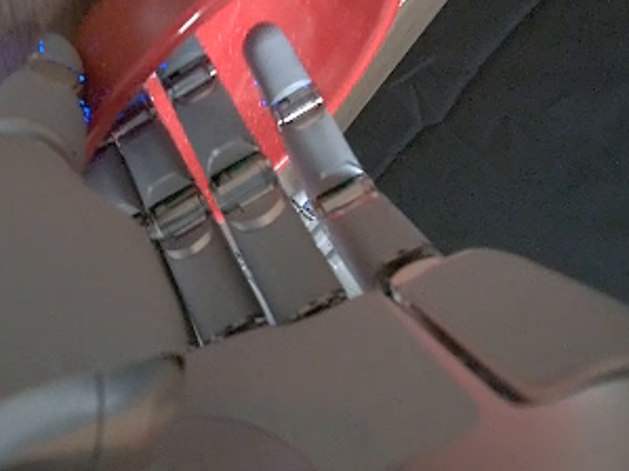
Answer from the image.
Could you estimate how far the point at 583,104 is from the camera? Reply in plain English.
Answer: The depth of the point at 583,104 is 661 mm.
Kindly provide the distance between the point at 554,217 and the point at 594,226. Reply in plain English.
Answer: Taking depth into account, the point at 554,217 and the point at 594,226 are 44 mm apart.
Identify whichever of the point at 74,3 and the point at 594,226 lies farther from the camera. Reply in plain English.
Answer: Of the pair the point at 74,3 and the point at 594,226, the one farther out is the point at 594,226.
